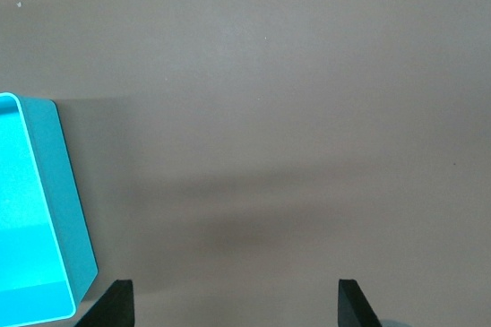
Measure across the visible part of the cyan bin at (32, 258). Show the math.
True size ≈ 33.6 cm
Edge pixels: (33, 98), (33, 323)
Size in the image = 323 − 98 = 225 px
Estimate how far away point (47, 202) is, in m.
0.467
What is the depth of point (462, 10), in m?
0.539
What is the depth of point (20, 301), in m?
0.563
